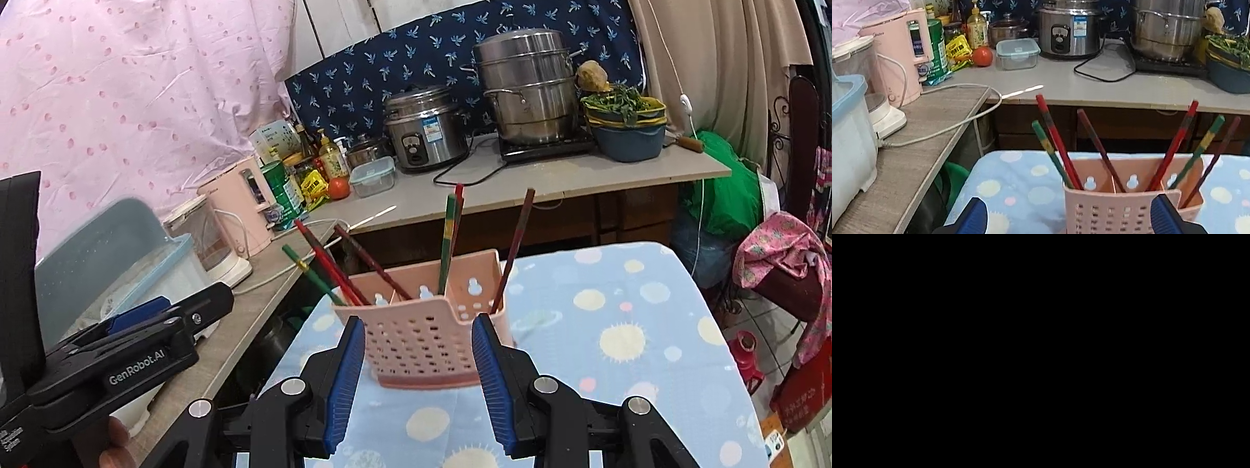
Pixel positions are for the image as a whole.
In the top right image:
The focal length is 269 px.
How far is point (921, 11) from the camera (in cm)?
58.0
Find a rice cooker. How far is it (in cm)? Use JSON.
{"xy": [1068, 23], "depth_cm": 88.9}
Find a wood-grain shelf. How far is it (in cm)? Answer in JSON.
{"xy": [892, 192], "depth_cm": 37.5}
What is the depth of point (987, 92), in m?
0.702
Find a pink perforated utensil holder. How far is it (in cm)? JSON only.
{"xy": [1121, 223], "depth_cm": 31.4}
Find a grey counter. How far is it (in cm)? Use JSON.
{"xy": [1110, 92], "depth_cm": 75.2}
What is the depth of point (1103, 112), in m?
0.823
